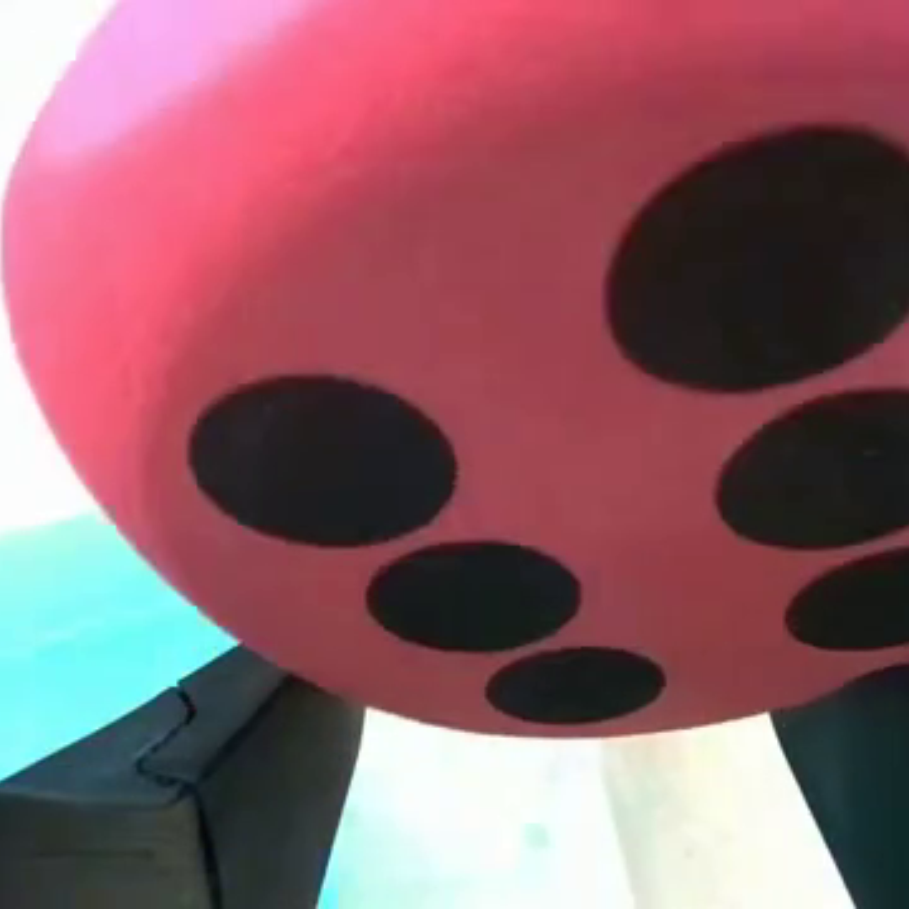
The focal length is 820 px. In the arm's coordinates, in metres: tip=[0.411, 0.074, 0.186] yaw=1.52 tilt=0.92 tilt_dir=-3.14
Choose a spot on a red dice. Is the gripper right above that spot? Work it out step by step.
Red dice: at (645, 354)
Going straight down, the gripper lands at: (557, 825)
Offset right in the image ≈ 0.004 m
Offset up in the image ≈ -0.011 m, ignoring height (the point only appears above the landing spot because of the viewpoint)
Image right, in the arm's axes = (cos(yaw), sin(yaw)) = (cos(1.52), sin(1.52)) = (0.051, 0.999)
Image up, in the arm's axes = (-sin(yaw), cos(yaw)) = (-0.999, 0.051)
Move = offset right × image right + offset up × image up = 0.004 × (0.051, 0.999) + (-0.011) × (-0.999, 0.051) = (0.011, 0.003) m
Target = tip + move = (0.411, 0.074) + (0.011, 0.003) = (0.422, 0.077) m
Length of the move = √(0.011² + 0.003²) = 0.011 m
Lined up (within 0.02 m)? 0.011 < 0.02, so yes
